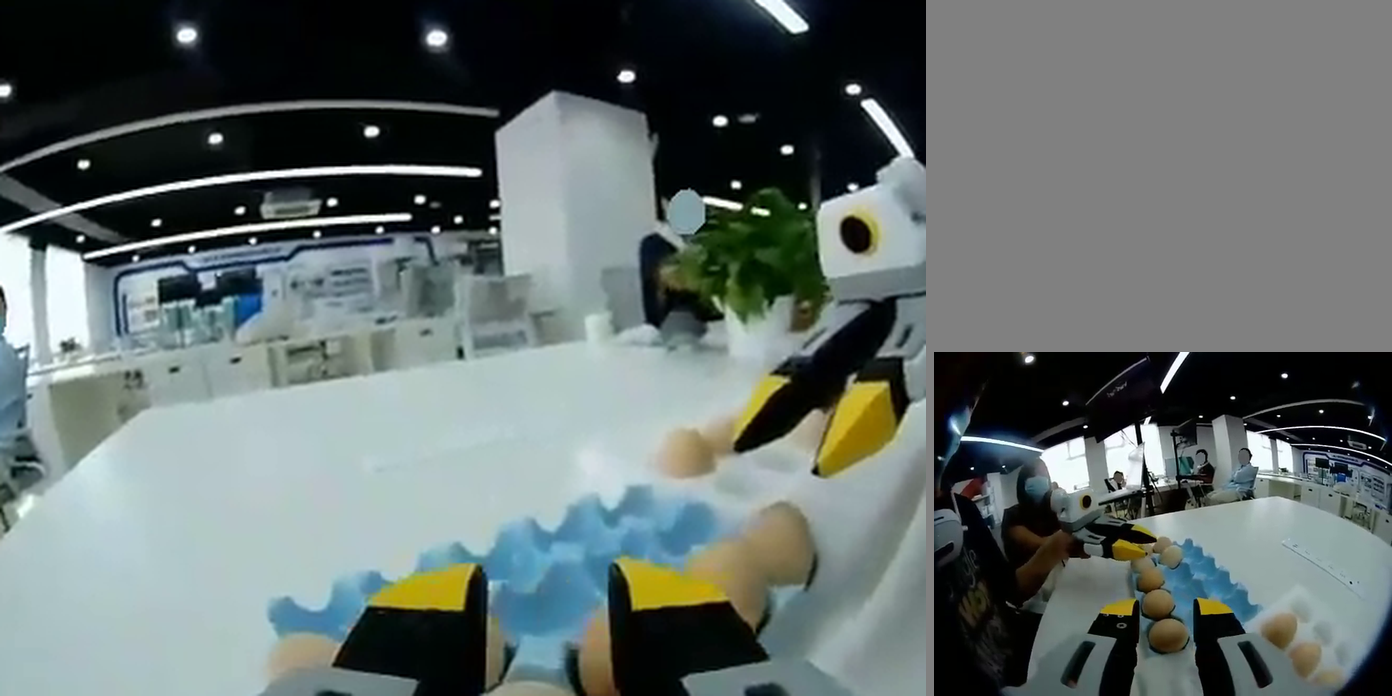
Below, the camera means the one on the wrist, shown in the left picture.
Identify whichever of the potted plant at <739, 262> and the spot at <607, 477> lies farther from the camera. It's the potted plant at <739, 262>.
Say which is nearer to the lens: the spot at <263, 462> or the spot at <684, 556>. The spot at <684, 556> is closer to the camera.
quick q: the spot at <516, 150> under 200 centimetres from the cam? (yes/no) no
